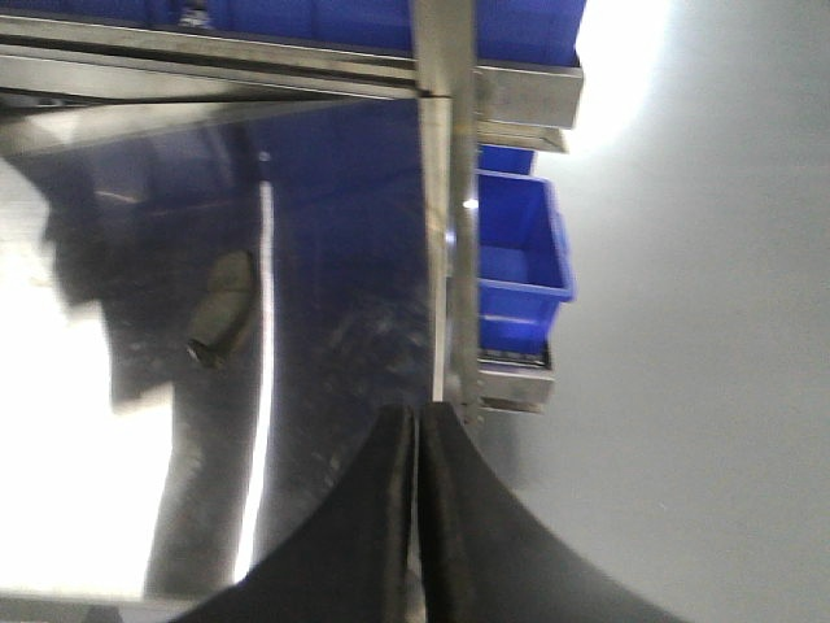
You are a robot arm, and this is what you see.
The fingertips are 0.225 metres off the table.
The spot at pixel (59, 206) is 0.000 metres above the table.
